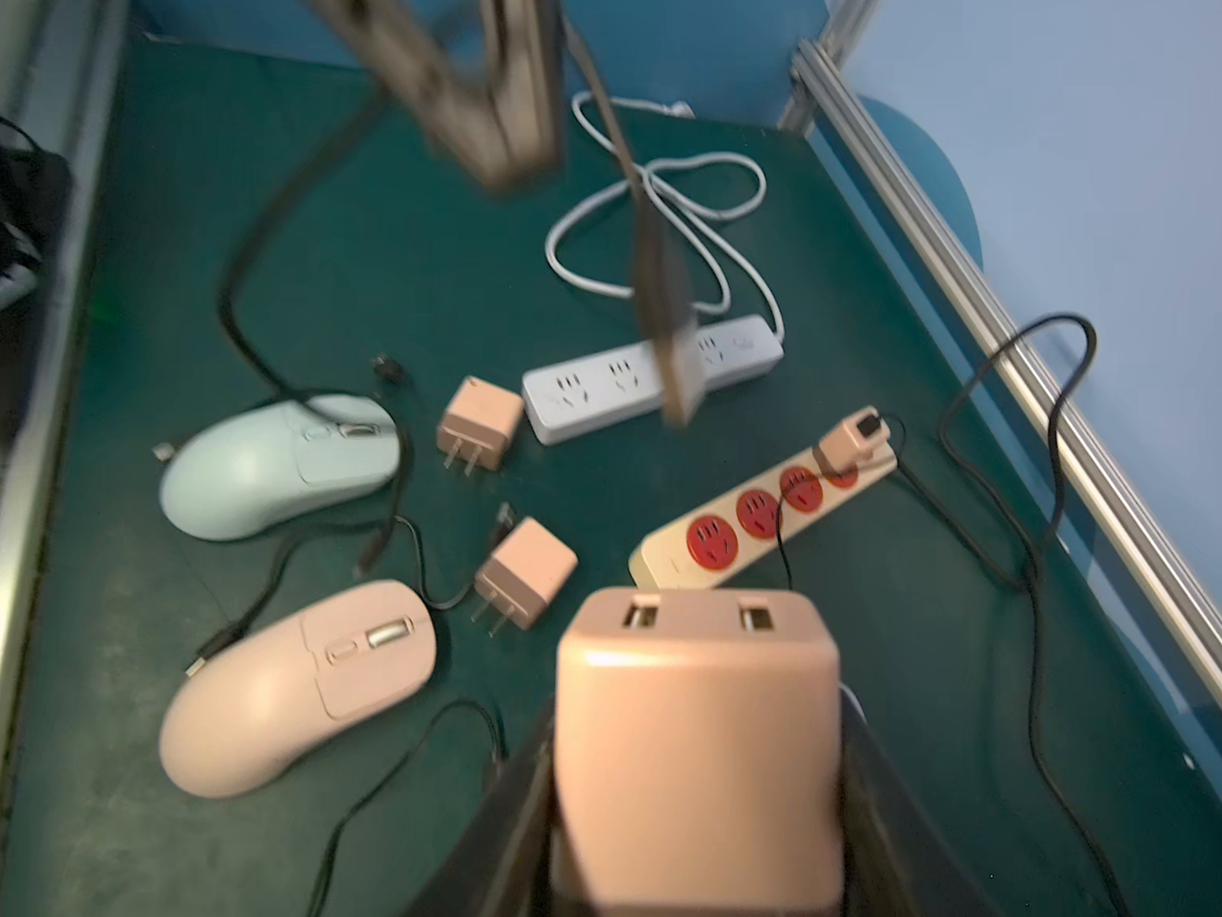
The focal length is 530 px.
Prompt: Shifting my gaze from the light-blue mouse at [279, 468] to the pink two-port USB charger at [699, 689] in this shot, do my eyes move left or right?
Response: right

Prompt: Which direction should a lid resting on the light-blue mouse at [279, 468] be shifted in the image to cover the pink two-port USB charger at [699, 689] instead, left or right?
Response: right

